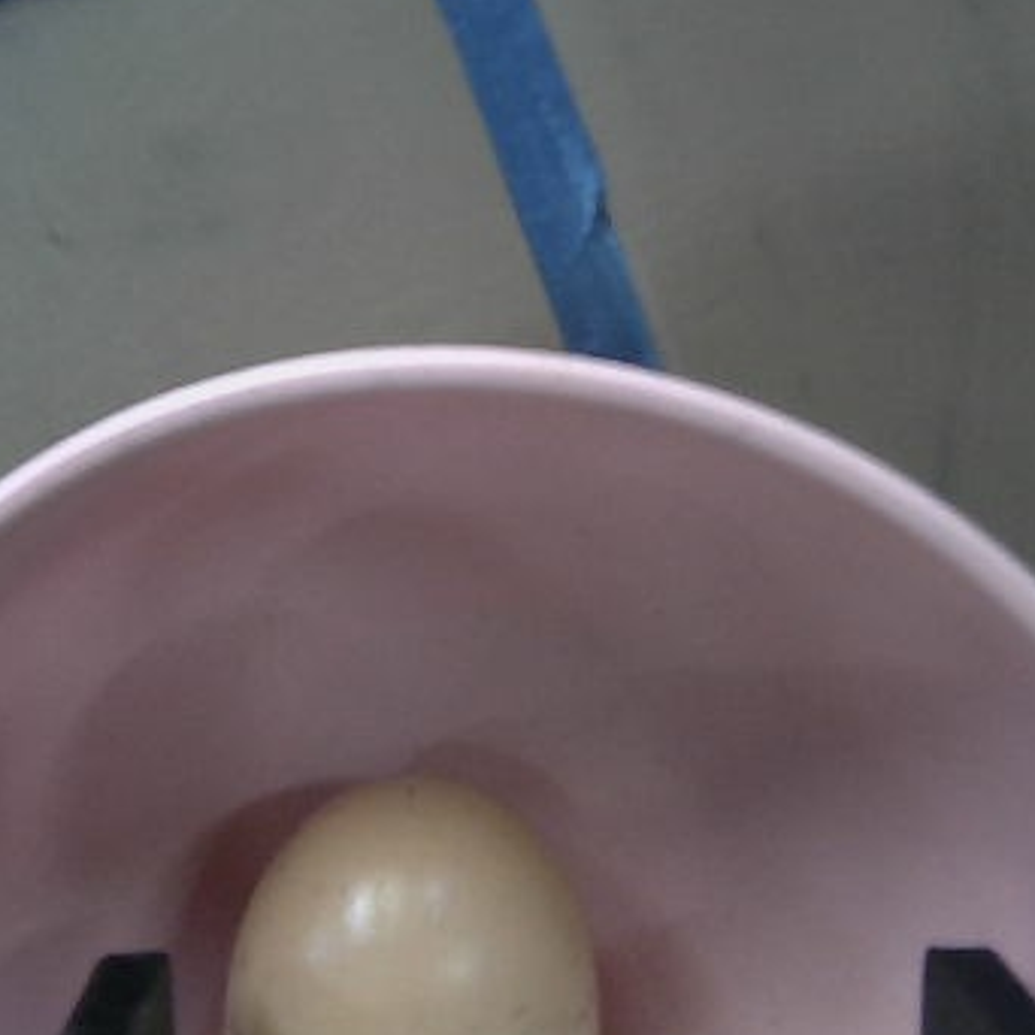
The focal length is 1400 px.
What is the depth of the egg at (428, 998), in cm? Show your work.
Real span ~ 4.1 cm
Edges: (228, 998), (597, 998)
Span in the image = 597 - 228 = 369 px
Distance = focal length * real span / span in the image = 1400 * 4.1 / 369 = 15.6 cm
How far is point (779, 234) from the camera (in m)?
0.158
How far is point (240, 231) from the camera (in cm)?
16.5
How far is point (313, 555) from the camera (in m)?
0.163
